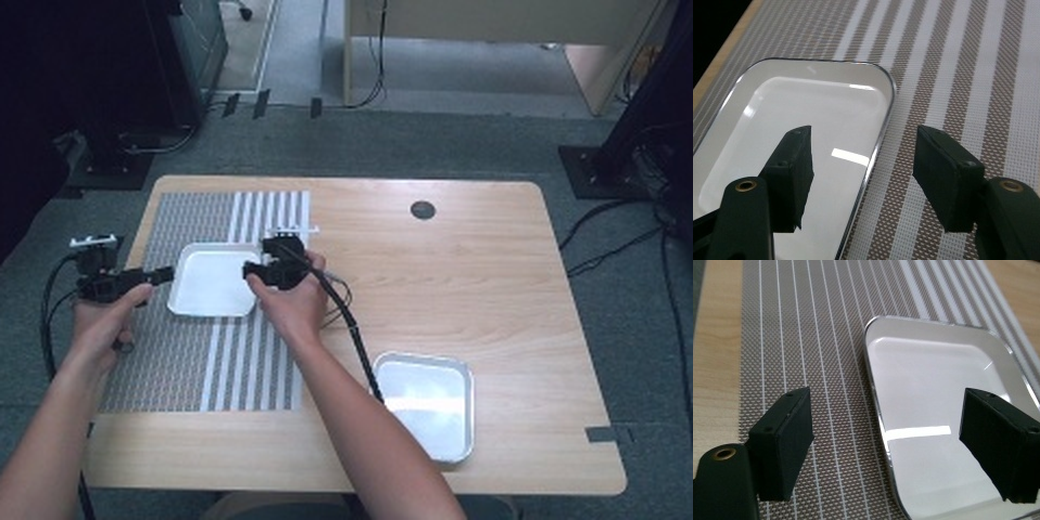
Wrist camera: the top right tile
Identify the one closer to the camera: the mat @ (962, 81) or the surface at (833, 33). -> The mat @ (962, 81)
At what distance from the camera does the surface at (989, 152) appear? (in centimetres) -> 13.5 centimetres
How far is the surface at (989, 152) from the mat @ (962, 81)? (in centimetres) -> 5.0 centimetres
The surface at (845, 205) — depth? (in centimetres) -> 14.5 centimetres
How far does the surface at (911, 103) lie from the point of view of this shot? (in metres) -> 0.162 metres
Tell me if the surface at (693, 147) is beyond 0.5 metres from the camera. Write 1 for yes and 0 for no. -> 0
